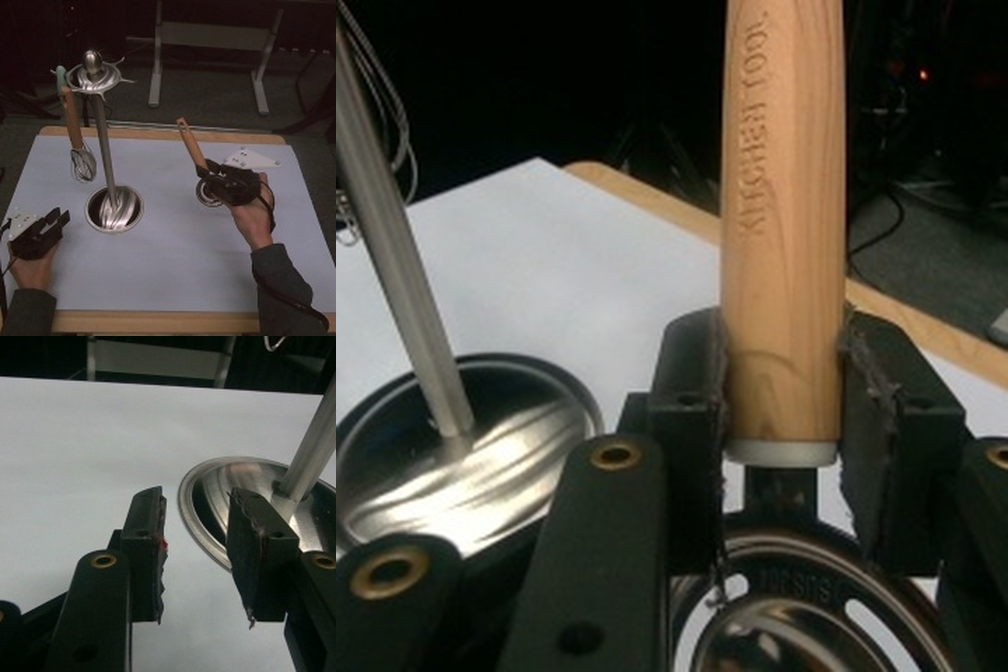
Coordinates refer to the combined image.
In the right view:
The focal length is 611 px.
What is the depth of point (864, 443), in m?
0.086
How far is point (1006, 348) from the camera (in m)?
1.387
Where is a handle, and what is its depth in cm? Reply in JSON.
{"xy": [779, 222], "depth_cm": 10.2}
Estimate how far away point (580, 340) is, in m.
0.402
